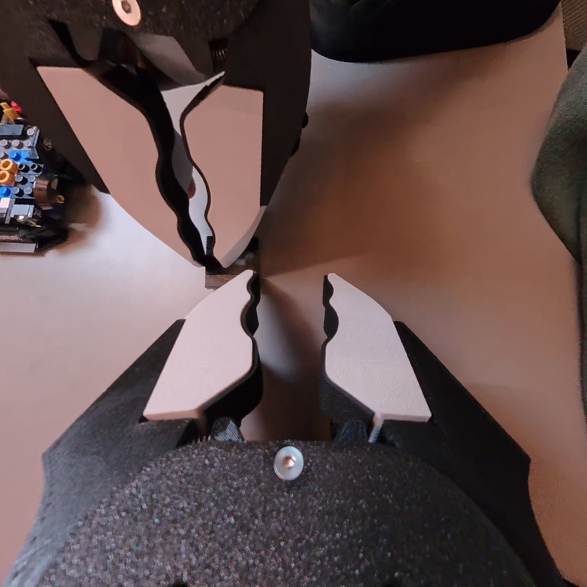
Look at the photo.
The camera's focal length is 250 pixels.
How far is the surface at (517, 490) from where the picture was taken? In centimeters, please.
4.9cm
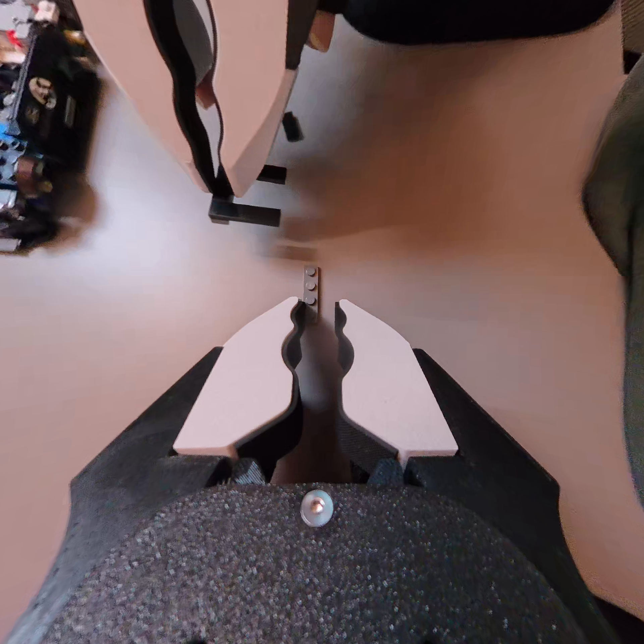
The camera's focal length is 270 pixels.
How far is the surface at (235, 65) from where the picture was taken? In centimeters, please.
8.5cm
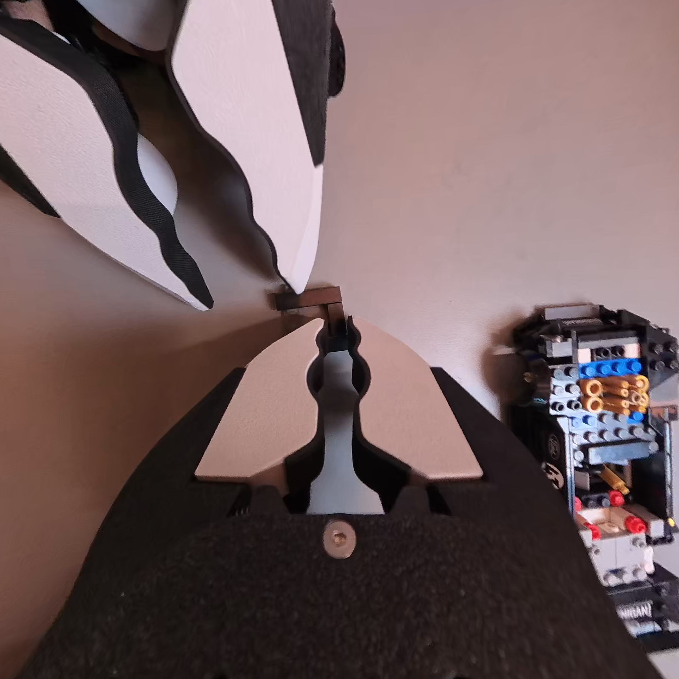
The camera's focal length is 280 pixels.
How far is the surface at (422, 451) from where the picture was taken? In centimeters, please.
6.9cm
